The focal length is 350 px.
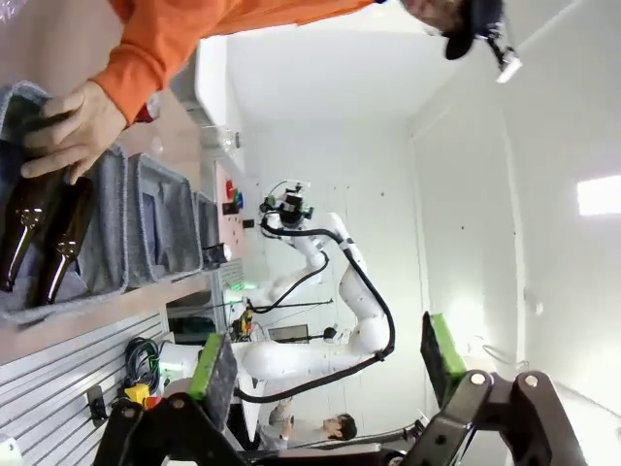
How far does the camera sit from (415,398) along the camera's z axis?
12.124ft

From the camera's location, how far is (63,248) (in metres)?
0.363

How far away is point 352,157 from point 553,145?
7.712ft

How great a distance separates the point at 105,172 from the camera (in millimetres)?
465

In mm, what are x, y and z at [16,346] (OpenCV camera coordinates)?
(-336, 122, 285)

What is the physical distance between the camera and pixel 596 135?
1.256 metres

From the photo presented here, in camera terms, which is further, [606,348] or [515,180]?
[515,180]

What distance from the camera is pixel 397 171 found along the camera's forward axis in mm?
3730

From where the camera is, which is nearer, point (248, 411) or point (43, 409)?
point (43, 409)

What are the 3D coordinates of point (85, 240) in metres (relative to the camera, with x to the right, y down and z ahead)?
(-0.342, 0.002, 0.457)

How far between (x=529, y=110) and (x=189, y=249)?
80.01 inches

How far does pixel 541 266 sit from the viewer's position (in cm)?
181.2

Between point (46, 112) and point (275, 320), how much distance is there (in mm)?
3182

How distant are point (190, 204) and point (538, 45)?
80.15 inches

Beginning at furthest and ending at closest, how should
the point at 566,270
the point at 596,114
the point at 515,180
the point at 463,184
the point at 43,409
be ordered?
1. the point at 463,184
2. the point at 515,180
3. the point at 566,270
4. the point at 596,114
5. the point at 43,409

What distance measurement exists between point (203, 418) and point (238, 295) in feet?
6.920

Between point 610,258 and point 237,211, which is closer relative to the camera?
point 610,258

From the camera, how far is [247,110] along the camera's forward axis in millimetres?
3161

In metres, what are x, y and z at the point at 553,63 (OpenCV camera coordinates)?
(1.332, -0.964, 1.428)

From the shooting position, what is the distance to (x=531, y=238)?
190.4 cm

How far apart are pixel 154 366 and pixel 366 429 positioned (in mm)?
3515

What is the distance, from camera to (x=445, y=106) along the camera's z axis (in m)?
2.792

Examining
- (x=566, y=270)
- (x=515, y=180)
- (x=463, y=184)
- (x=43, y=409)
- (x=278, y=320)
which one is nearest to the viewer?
(x=43, y=409)
